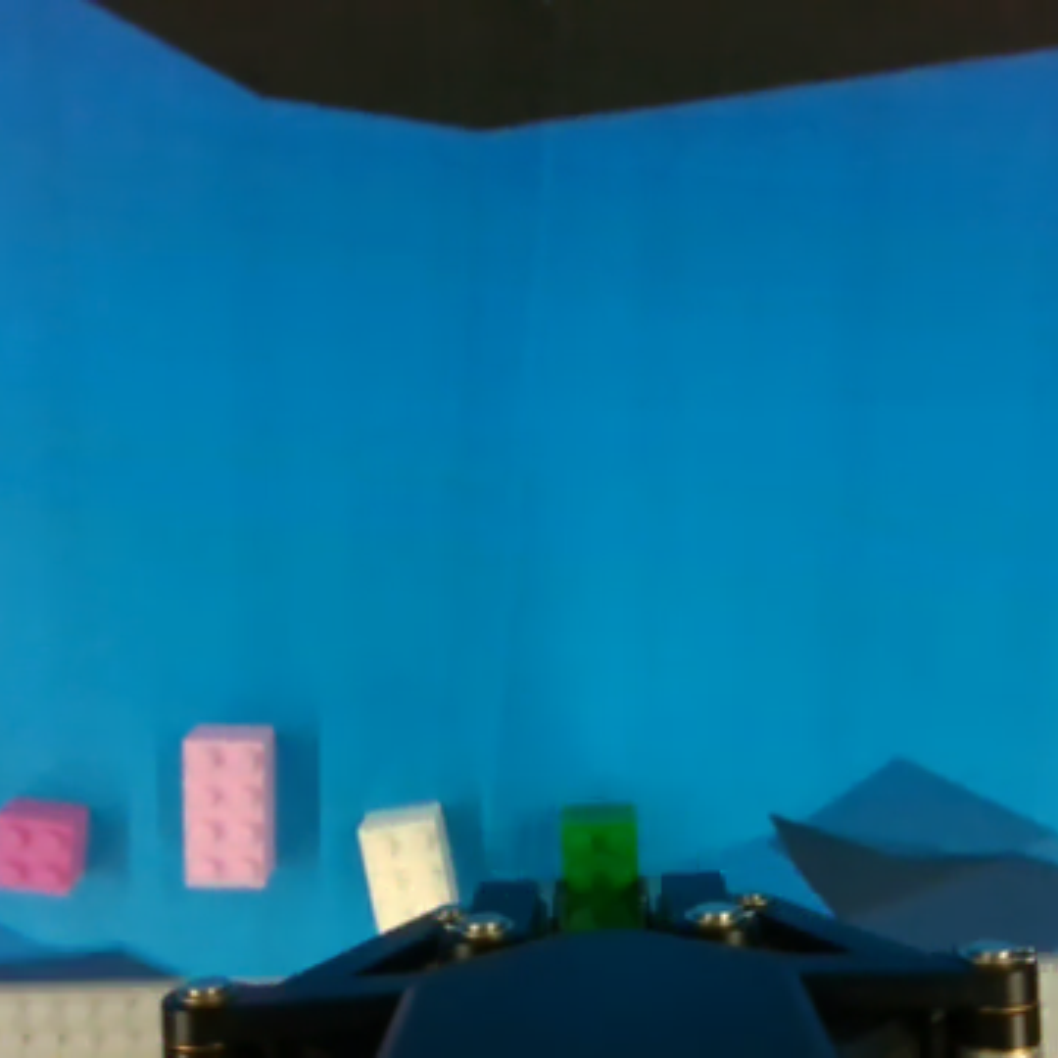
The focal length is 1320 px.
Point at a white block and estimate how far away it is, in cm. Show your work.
Position in the image: (404, 833)
Opposite edges: (366, 875), (452, 856)
Apparent size = sqrt((452 - 366)^2 + (875 - 856)^2) = 88 px
True size: about 1.8 cm
Distance from the camera = focal length * true size / apparent size = 1320 * 1.8 / 88 = 27.0 cm
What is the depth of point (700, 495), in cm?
27.3
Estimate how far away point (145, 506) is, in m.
0.273
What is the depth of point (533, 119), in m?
0.259
